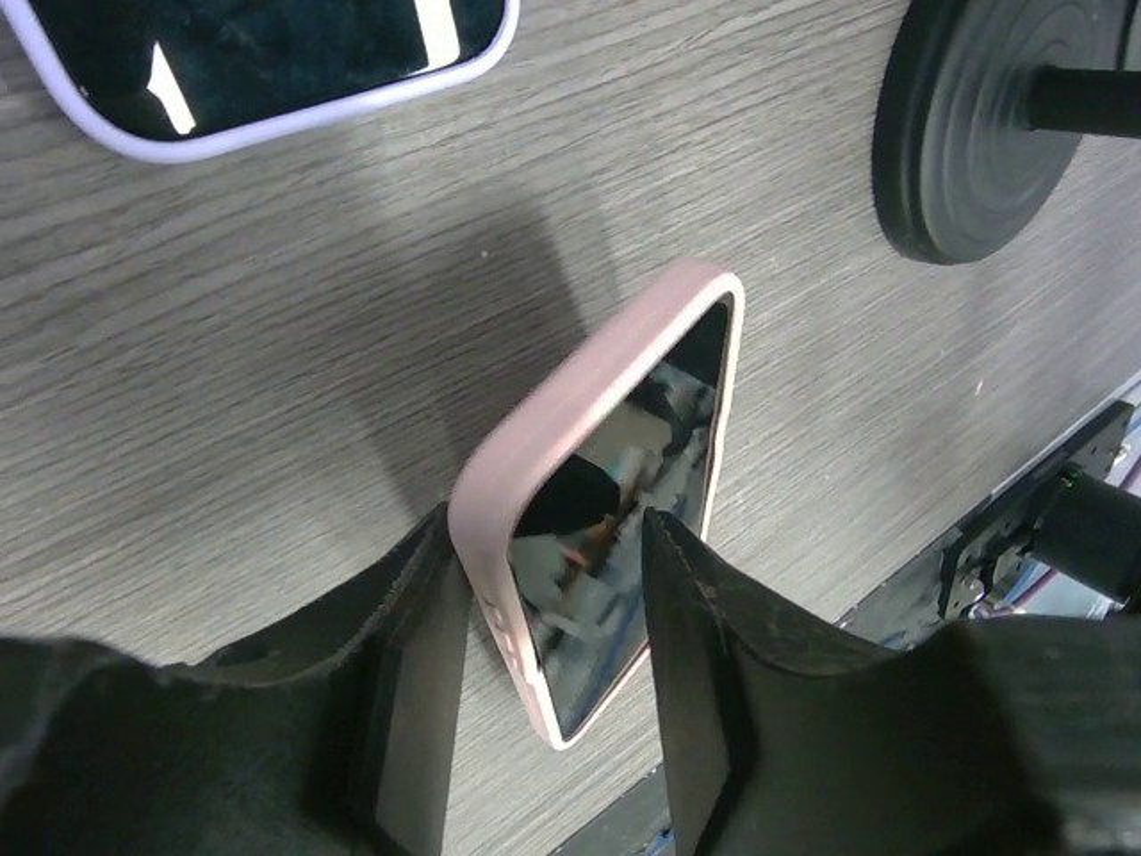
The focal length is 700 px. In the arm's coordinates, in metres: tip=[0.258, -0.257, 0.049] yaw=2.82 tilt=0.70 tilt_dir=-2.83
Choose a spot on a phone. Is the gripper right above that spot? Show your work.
Phone: pixel (172, 81)
Going straight down, the gripper lands at: (476, 449)
Gap right in the picture ~ -0.051 m
Gap up in the picture ~ 0.084 m
Picture right, in the arm's axes = (cos(yaw), sin(yaw)) = (cos(2.82), sin(2.82)) = (-0.949, 0.316)
Picture up, in the arm's axes = (-sin(yaw), cos(yaw)) = (-0.316, -0.949)
Move = gap right * picture right + gap up * picture up = -0.051 * (-0.949, 0.316) + 0.084 * (-0.316, -0.949) = (0.022, -0.096) m
Goal = tip + move = (0.258, -0.257) + (0.022, -0.096) = (0.280, -0.353) m
Distance to move = sqrt(0.022**2 + (-0.096)**2) = 0.098 m
Lined up (within 0.02 m)? 0.098 >= 0.02, so no
